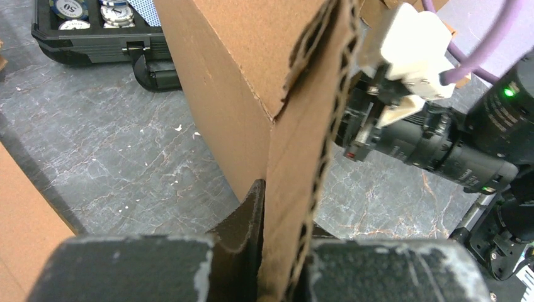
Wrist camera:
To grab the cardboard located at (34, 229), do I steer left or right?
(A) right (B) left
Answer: (B) left
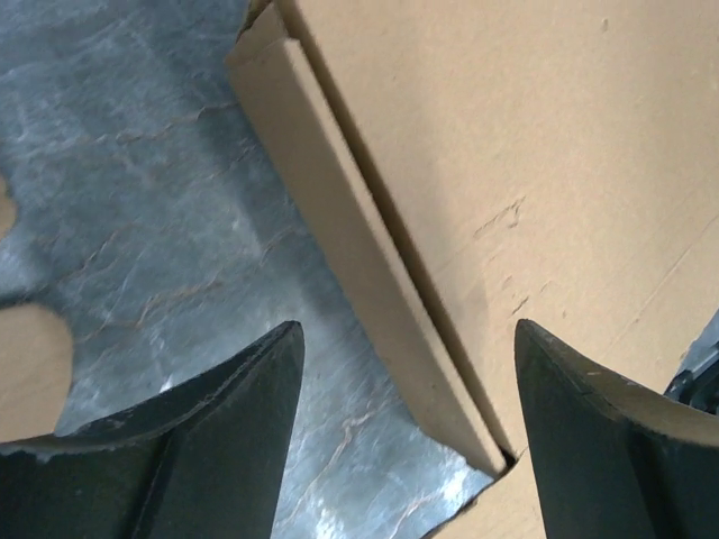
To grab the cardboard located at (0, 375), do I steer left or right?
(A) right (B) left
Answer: (B) left
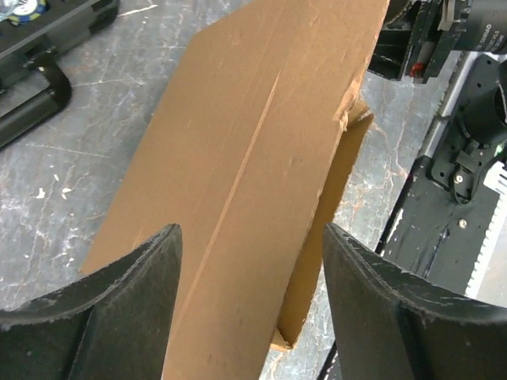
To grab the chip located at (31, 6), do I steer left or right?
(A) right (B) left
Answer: (B) left
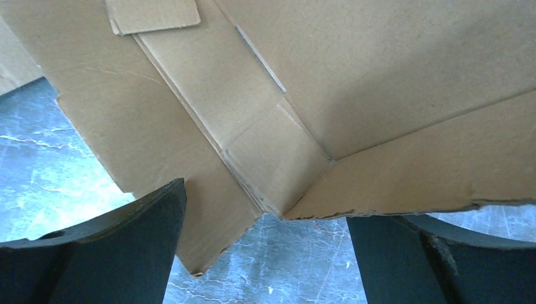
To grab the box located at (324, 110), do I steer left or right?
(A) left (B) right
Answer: (B) right
